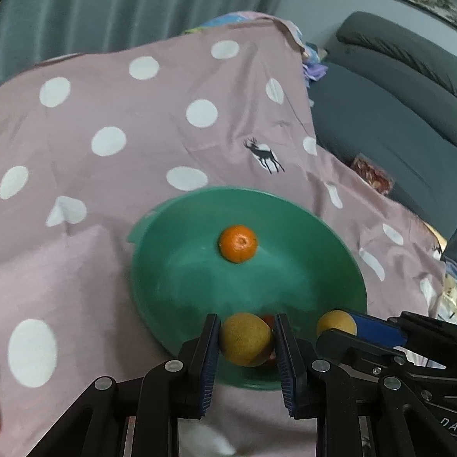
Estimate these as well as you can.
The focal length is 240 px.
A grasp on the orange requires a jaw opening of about 4.5 cm.
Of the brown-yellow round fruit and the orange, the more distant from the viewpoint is the orange.
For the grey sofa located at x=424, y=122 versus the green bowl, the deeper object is the grey sofa.
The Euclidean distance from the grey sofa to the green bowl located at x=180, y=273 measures 85.3 cm.
